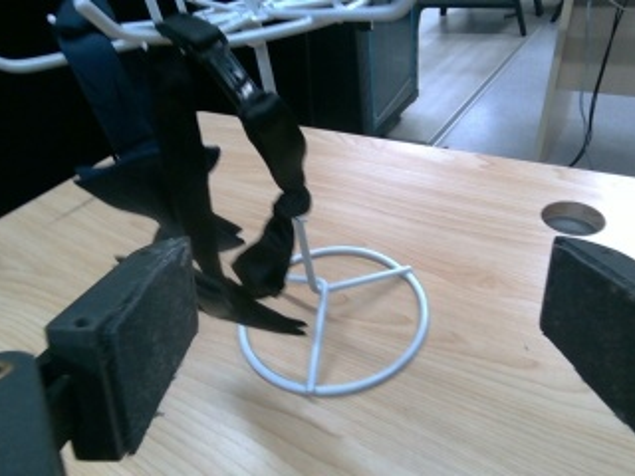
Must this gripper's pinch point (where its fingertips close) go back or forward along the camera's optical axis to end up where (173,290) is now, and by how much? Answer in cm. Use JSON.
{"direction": "back", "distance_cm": 2.5}

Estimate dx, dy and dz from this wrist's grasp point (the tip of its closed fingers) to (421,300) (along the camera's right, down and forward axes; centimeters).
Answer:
(6.2, 3.9, 19.6)

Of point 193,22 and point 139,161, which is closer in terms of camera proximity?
point 193,22

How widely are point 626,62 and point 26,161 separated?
5.296ft

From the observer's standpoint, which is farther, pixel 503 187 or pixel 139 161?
pixel 503 187

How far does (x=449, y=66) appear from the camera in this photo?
2.51 meters

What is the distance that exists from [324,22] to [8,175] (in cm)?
115.3

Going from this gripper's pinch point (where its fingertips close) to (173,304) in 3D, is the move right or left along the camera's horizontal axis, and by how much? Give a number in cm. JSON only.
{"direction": "left", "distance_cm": 4.2}

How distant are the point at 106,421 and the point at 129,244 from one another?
0.39 metres

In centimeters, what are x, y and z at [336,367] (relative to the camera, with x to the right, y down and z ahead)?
(1.3, 8.4, 28.0)

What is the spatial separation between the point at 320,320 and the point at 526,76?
2436 mm

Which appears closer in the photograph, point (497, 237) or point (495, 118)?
point (497, 237)

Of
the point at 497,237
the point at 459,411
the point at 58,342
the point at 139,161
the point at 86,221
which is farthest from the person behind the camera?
the point at 86,221

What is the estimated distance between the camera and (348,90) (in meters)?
1.53

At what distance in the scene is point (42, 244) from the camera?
0.45m

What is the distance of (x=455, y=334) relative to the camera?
11.26 inches

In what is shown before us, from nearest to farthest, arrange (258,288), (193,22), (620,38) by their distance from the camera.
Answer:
(193,22), (258,288), (620,38)

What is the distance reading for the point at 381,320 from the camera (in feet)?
1.00

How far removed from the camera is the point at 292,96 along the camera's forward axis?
1447 mm

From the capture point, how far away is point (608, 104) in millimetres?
1893

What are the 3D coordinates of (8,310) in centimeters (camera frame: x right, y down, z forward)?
(-26.1, 6.1, 37.3)

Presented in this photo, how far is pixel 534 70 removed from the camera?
2.29m

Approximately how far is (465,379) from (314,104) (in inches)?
52.86

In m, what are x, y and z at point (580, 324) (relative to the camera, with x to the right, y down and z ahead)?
(0.051, 0.017, 0.082)

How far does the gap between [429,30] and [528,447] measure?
341.9 centimetres

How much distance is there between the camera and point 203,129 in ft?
2.02

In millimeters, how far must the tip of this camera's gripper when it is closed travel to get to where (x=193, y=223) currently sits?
96
